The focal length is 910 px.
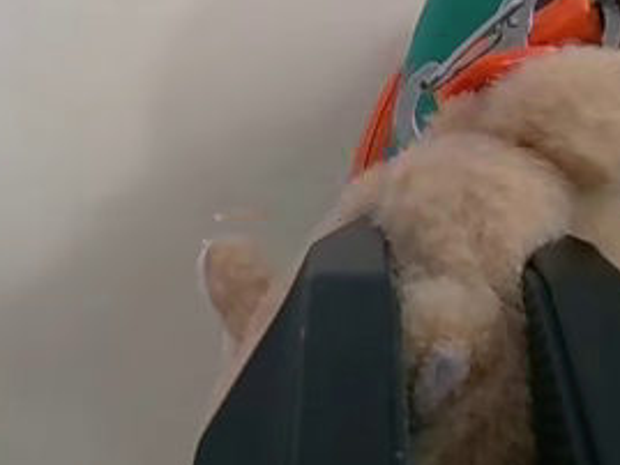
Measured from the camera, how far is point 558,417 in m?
0.065

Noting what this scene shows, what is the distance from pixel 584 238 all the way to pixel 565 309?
0.021m

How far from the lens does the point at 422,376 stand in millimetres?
73

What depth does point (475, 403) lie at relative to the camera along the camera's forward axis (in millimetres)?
73

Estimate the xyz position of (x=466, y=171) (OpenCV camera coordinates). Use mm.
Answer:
(16, -6, 89)

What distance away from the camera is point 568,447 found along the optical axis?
0.205 feet

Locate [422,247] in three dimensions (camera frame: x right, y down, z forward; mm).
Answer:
(10, 1, 83)

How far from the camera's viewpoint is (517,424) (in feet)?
0.237

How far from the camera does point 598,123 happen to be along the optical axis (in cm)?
9.3

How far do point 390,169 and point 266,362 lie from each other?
0.108 feet

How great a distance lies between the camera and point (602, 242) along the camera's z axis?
0.092 meters

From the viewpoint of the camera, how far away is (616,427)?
2.41 inches

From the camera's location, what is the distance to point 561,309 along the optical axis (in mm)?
71

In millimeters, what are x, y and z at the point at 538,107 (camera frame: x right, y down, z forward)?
(24, -13, 95)
